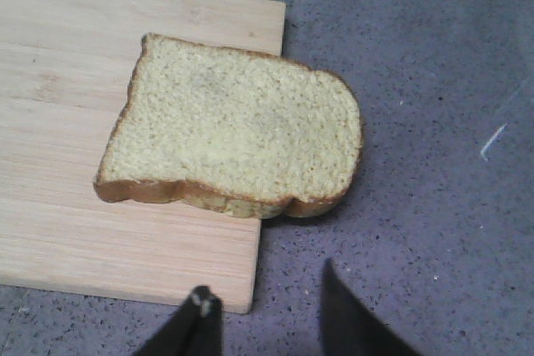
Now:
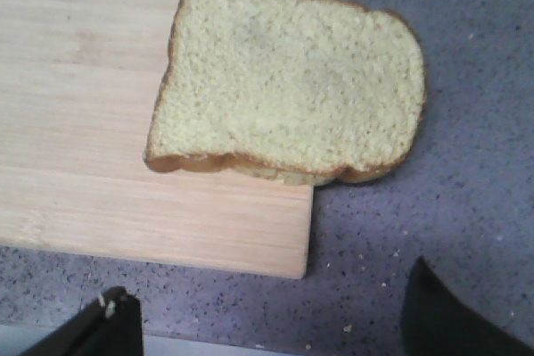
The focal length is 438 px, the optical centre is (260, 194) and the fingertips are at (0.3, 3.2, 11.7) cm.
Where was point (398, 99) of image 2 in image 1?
[338, 143]
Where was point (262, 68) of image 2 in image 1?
[216, 109]
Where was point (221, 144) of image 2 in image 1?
[173, 172]
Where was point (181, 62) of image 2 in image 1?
[139, 100]
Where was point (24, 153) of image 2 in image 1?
out of view
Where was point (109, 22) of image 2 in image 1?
[73, 67]
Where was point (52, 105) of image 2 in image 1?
[5, 136]
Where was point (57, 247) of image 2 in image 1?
out of view
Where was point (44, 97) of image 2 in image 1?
out of view
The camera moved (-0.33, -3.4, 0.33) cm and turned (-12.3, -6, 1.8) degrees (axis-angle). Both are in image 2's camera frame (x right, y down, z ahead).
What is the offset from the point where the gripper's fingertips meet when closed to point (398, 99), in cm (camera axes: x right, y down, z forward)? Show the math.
Same point in image 1: (338, 143)
Lens distortion: small
Without the rotation = (338, 143) rotated by (12.3, 6, -1.8) degrees = (389, 38)
Disparity in y = 38 - 99 = -61 px
Pixels from centre = 38 - 194 = -156 px
Depth = (focal length × move down - pixels from centre × move ahead) / disparity = (438 × (-3.4) - (-156) × 0.33) / (-61) = (-1489.2 - (-51.48)) / (-61) = -1437.72 / (-61) = 23.6 cm
Right of the camera = (x - centre x) × depth / focal length = (398 - 260) × 23.6 / 438 = 7.4 cm
Down from the camera = (y - centre y) × depth / focal length = (99 - 194) × 23.6 / 438 = -5.1 cm
From the fingertips = (right, down, depth) - fingertips = (7.4, -5.1, 23.6) - (0.3, 3.2, 11.7) = (7.1, -8.3, 11.9) cm
Between the fingers? no
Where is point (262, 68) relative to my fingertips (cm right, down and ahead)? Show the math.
Same point in image 1: (216, 109)
Lens distortion: small
Without the rotation = (216, 109) rotated by (12.3, 6, -1.8) degrees = (256, 7)
Disparity in y = 7 - 68 = -61 px
Pixels from centre = 7 - 194 = -187 px
Depth = (focal length × move down - pixels from centre × move ahead) / disparity = (438 × (-3.4) - (-187) × 0.33) / (-61) = (-1489.2 - (-61.71)) / (-61) = -1427.49 / (-61) = 23.4 cm
Right of the camera = (x - centre x) × depth / focal length = (262 - 260) × 23.4 / 438 = 0.1 cm
Down from the camera = (y - centre y) × depth / focal length = (68 - 194) × 23.4 / 438 = -6.7 cm
From the fingertips = (right, down, depth) - fingertips = (0.1, -6.7, 23.4) - (0.3, 3.2, 11.7) = (-0.2, -9.9, 11.7) cm
Between the fingers? no
